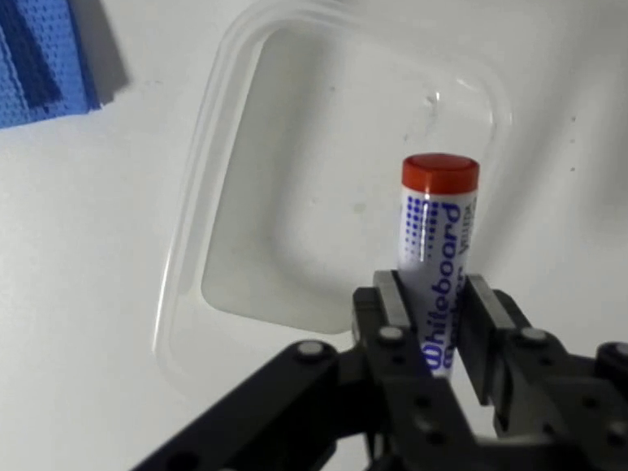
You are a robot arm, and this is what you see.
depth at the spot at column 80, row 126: 26.0 cm
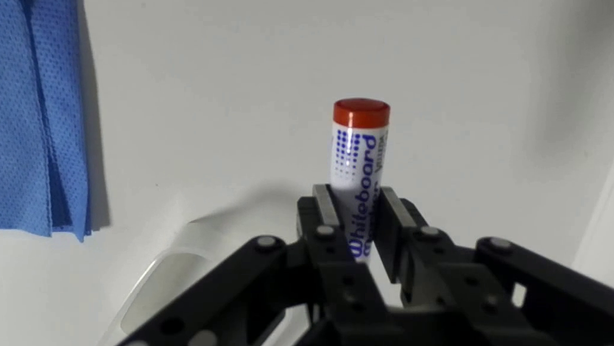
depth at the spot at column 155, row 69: 27.7 cm
